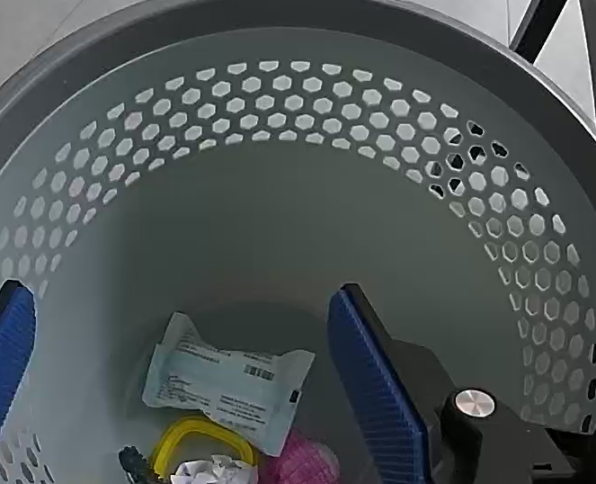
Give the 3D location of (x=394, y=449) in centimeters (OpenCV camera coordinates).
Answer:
(1.7, 3.4, 8.5)

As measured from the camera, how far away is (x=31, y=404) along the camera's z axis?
0.21 m

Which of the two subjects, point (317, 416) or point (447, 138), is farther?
point (317, 416)

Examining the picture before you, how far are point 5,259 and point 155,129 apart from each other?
9.2 cm

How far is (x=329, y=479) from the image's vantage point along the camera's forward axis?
1.108 ft

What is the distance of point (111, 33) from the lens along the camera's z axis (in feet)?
0.61

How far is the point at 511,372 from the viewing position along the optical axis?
25.1 cm

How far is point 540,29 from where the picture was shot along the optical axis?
1.545ft

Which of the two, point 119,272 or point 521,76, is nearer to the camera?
point 521,76

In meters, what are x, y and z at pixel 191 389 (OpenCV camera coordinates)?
(-0.067, 0.099, 0.356)

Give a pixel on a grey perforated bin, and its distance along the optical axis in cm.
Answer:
(93,107), 20.2 cm

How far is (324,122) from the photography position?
0.27 m

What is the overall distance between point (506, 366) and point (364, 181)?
12.3cm

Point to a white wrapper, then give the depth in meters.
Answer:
(227, 377), 0.356 meters

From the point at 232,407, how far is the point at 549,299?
21.1 cm

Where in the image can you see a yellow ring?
[182, 440]

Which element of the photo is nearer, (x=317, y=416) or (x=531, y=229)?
(x=531, y=229)

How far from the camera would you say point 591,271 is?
20.4 cm

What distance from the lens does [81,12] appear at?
818 mm

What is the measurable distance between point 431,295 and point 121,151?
0.18 m
